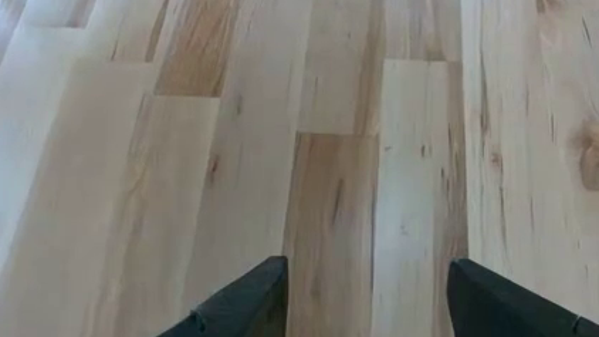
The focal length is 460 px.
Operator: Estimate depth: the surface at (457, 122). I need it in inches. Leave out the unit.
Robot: 9.4
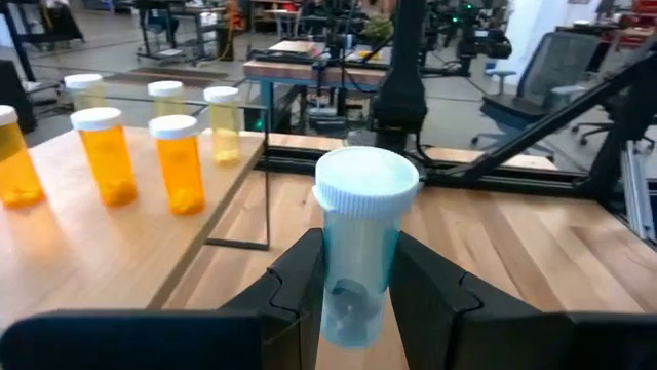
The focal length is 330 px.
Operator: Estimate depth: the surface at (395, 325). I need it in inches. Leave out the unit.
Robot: 12.8
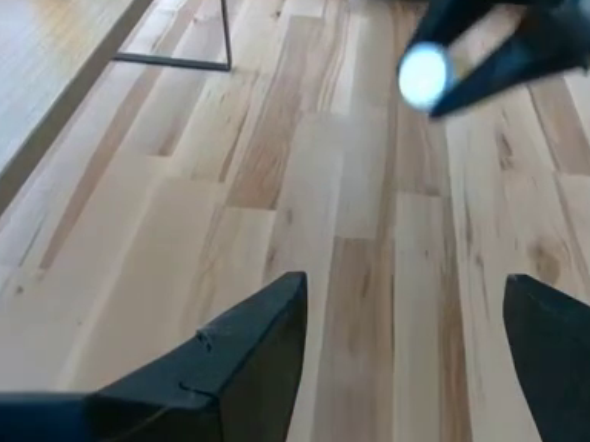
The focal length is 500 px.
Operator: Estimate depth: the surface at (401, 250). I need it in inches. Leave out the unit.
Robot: 13.6
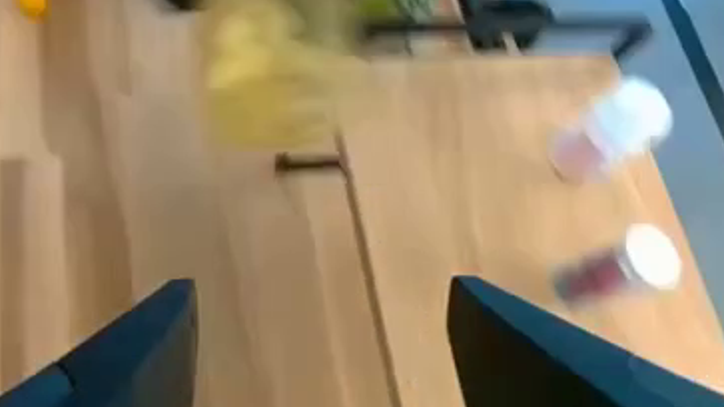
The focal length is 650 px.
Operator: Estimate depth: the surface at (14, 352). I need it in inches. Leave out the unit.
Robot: 15.4
